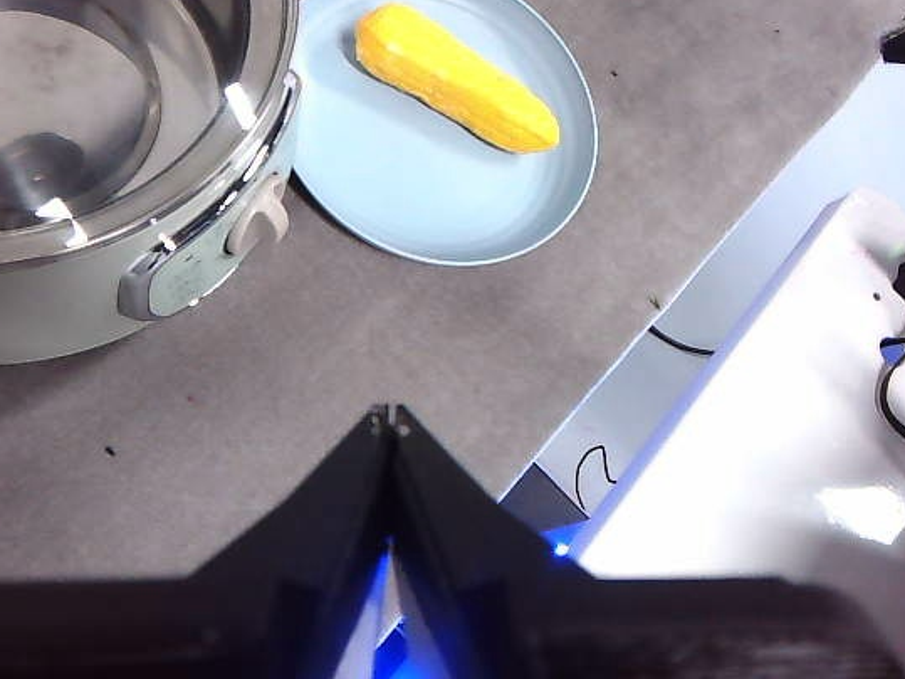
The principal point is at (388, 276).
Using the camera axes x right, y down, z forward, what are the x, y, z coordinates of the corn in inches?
(0.3, -5.1, 16.9)
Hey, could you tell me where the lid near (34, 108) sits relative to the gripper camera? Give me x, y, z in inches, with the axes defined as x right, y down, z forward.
(-6.4, -3.1, 13.9)
